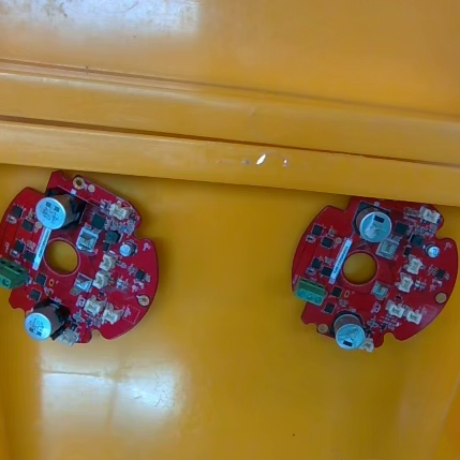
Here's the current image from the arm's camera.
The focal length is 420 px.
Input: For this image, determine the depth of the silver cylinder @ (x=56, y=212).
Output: 20.3 cm
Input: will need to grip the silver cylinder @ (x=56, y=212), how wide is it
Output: 1.9 cm
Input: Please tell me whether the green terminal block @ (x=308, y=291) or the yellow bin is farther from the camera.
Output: The yellow bin
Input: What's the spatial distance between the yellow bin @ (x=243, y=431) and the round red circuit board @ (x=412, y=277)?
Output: 15.1 cm
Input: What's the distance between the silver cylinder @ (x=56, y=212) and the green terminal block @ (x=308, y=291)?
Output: 13.5 cm
